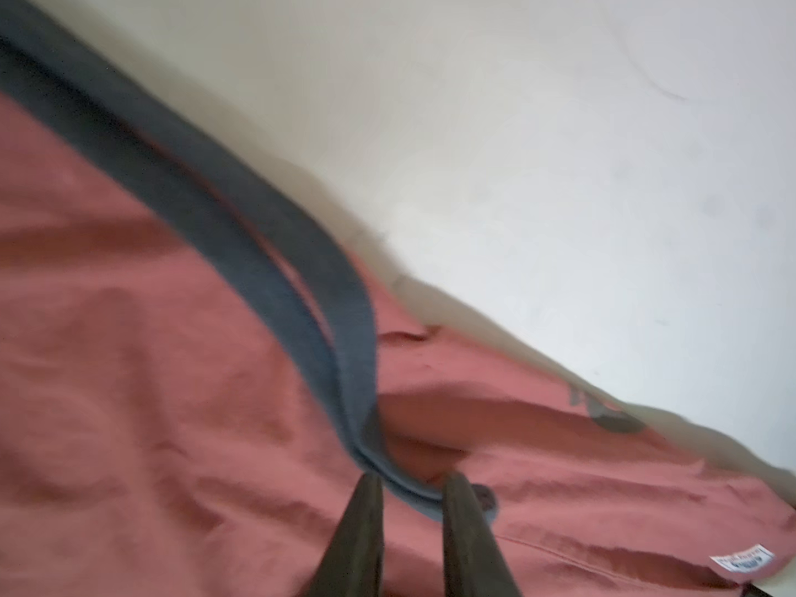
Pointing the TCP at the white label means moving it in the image down.
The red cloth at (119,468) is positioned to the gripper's left.
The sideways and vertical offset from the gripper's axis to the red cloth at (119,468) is 4.5 inches to the left and 1.4 inches down.
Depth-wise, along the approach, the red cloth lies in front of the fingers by 1.4 inches.
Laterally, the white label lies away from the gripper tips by 11.3 inches to the right.
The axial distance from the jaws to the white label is 4.7 inches.
